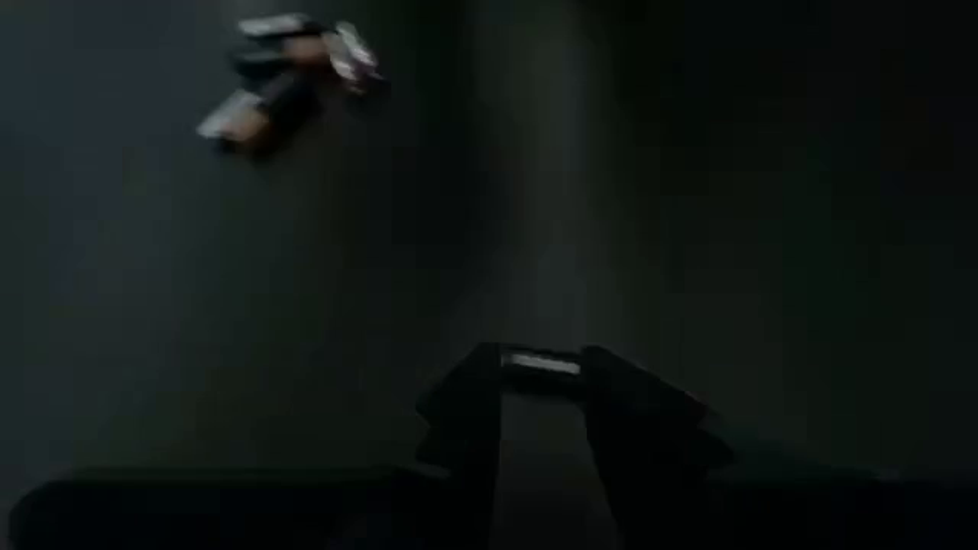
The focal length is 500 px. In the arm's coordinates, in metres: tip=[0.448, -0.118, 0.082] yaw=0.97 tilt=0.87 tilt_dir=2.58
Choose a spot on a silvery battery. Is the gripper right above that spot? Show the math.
Silvery battery: pixel (543, 364)
Spot straight below the gripper: (533, 437)
Offset right in the image ≈ 0.005 m
Offset up in the image ≈ 0.026 m
Image right, in the arm's axes = (cos(yaw), sin(yaw)) = (cos(0.97), sin(0.97)) = (0.565, 0.825)
Image up, in the arm's axes = (-sin(yaw), cos(yaw)) = (-0.825, 0.565)
Move = offset right * image right + offset up * image up = 0.005 * (0.565, 0.825) + 0.026 * (-0.825, 0.565) = (-0.019, 0.019) m
Target = tip + move = (0.448, -0.118) + (-0.019, 0.019) = (0.429, -0.099) m
Length of the move = sqrt((-0.019)^2 + 0.019^2) = 0.027 m
Lined up (within 0.02 m)? 0.027 >= 0.02, so no
